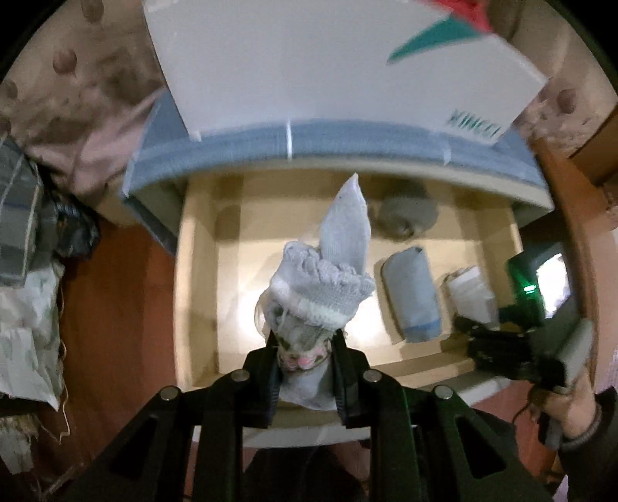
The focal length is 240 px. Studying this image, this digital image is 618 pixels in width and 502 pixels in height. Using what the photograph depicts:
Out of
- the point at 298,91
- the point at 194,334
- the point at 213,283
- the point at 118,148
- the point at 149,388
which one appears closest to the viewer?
the point at 298,91

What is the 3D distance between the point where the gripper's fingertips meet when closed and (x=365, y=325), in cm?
16.3

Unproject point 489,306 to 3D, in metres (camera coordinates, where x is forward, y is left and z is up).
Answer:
(0.221, -0.221, -0.051)

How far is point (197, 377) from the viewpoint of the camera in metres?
0.191

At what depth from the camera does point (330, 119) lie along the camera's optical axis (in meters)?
0.159

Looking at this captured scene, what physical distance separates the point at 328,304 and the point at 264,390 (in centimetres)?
4.3

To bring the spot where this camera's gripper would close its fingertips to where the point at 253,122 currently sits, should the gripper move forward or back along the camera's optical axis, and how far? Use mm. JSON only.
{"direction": "forward", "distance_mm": 24}

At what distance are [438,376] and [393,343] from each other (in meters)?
0.084

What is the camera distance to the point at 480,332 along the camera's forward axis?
0.198 m

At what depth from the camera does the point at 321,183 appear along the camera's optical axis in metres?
0.313

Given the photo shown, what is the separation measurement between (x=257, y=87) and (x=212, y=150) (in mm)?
54

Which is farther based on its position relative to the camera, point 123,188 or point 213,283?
point 213,283

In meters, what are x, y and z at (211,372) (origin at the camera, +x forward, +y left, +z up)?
(0.228, 0.103, -0.119)

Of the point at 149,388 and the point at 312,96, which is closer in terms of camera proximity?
the point at 312,96

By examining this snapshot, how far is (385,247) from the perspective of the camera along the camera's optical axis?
0.297m

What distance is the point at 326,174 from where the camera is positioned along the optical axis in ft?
1.042

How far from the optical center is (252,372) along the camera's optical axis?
0.081 metres

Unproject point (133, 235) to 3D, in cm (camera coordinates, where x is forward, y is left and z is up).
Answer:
(61.1, 54.9, 9.3)

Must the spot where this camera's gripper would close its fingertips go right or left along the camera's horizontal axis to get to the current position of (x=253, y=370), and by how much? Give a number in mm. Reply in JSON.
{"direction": "left", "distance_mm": 19}

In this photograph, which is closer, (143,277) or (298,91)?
(298,91)

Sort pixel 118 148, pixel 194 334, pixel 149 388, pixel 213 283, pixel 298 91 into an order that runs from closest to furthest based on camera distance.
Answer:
pixel 298 91, pixel 194 334, pixel 213 283, pixel 118 148, pixel 149 388

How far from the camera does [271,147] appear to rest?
146 mm

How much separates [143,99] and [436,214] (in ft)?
2.138

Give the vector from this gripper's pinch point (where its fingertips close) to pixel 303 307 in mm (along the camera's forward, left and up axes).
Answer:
(-38, 1, 18)

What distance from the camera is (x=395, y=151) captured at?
15.7 centimetres

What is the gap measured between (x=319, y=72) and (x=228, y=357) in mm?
283

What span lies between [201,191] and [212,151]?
0.104 meters
